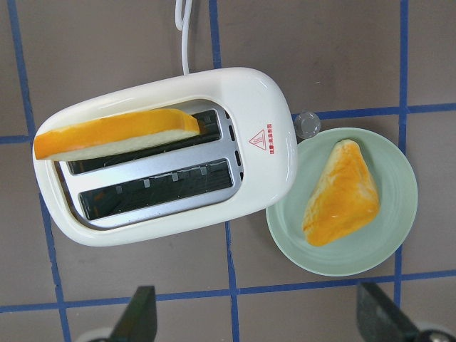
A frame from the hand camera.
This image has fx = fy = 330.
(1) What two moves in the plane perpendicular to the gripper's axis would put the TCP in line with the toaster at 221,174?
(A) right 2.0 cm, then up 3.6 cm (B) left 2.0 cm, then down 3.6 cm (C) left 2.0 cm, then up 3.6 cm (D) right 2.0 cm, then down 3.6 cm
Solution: C
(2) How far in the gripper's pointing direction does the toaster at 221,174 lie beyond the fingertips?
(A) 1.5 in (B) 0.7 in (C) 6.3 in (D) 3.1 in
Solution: C
